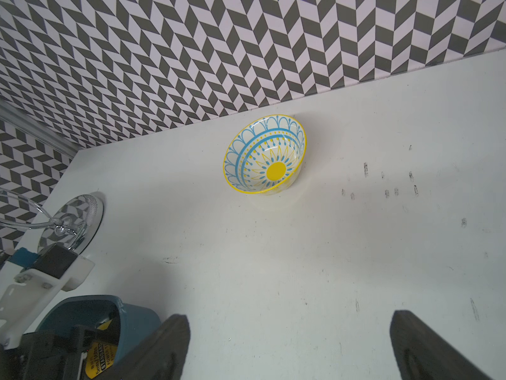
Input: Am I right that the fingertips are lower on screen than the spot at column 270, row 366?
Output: No.
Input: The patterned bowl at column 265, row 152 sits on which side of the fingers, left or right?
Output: The answer is left.
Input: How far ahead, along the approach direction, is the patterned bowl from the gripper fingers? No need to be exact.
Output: About 267mm, forward only.
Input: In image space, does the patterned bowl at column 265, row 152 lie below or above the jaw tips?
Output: The patterned bowl at column 265, row 152 appears above the jaw tips in the picture.
